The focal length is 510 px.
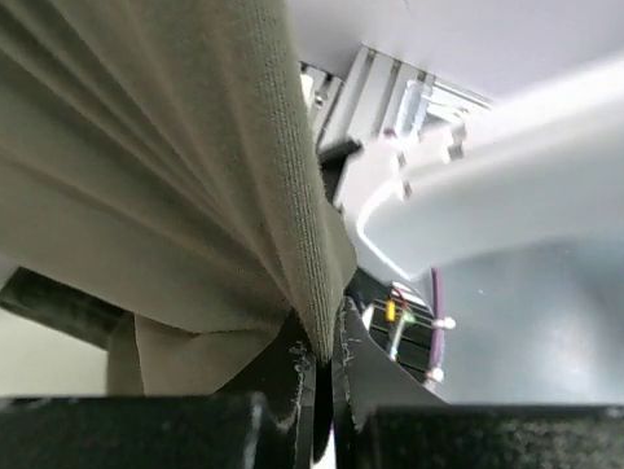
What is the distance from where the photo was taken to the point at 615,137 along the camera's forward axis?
155 mm

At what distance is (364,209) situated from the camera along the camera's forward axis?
8.58 inches

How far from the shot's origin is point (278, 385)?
84 mm

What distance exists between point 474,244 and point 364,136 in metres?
0.290

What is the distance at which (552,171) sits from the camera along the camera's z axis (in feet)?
0.564

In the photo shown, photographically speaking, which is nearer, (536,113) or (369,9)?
(536,113)

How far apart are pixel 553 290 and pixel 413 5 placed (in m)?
0.304

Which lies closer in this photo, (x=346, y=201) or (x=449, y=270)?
(x=346, y=201)

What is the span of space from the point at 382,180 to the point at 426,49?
0.365 metres

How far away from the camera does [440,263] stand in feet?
0.760

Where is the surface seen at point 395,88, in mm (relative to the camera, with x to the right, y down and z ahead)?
(86, -151, 526)

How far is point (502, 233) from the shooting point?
20.5 centimetres

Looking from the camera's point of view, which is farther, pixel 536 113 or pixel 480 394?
pixel 480 394

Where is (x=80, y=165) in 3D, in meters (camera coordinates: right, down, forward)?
(-0.080, -0.024, 0.177)

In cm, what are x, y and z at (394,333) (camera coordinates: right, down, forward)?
(6.4, 7.9, 39.5)

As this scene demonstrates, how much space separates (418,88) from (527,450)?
53.8 centimetres

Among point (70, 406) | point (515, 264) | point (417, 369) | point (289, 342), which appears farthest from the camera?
point (515, 264)

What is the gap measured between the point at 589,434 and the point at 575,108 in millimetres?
159

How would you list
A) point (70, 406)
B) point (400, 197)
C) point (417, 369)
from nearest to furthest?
point (70, 406)
point (400, 197)
point (417, 369)

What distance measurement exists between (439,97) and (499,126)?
0.377m

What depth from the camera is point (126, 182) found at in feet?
0.577

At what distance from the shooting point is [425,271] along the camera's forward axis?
24.2cm

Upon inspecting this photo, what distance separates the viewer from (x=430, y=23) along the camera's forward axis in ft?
1.649
